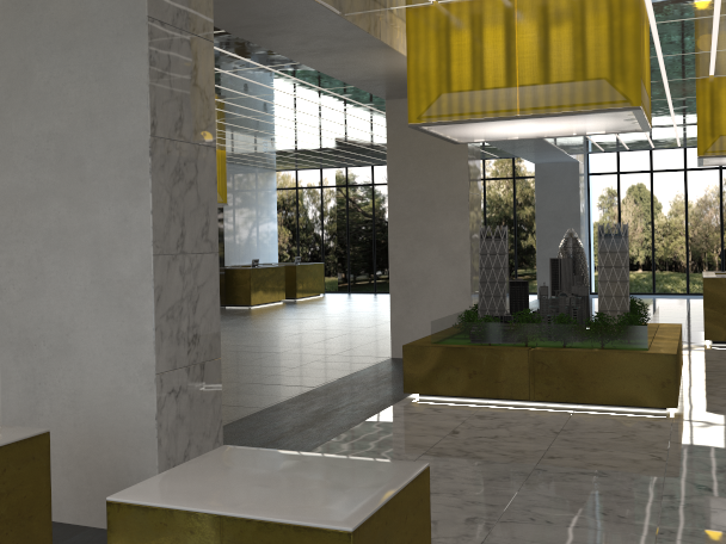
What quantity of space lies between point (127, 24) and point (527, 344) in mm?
9436

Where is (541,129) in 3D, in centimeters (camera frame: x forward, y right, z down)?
(1730, 270, -226)

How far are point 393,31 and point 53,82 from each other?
835cm

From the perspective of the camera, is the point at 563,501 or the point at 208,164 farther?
the point at 563,501

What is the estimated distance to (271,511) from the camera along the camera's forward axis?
16.4 ft

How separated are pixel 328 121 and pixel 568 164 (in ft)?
52.2

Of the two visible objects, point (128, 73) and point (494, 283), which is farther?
point (494, 283)

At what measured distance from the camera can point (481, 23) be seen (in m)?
15.5

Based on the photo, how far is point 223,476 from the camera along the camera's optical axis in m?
5.67

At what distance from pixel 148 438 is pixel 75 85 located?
310cm

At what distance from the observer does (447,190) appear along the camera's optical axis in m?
21.7

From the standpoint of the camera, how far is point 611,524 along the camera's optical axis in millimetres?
9529

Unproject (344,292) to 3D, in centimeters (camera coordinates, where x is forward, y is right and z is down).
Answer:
(4889, -94, 97)

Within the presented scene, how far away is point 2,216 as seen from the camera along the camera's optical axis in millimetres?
8782

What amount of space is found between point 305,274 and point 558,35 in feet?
98.1

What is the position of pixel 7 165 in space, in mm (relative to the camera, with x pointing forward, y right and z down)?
(8748, -3140, -964)

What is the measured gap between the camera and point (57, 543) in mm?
8090

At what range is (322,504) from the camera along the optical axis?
5.17m

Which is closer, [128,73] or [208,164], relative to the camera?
[128,73]

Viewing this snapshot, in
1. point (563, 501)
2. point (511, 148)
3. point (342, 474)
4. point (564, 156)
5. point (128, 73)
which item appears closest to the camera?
point (342, 474)

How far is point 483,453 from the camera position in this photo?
1236 cm

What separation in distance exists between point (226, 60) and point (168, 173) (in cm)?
1092

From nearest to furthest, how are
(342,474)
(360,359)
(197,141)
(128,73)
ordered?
(342,474) < (128,73) < (197,141) < (360,359)
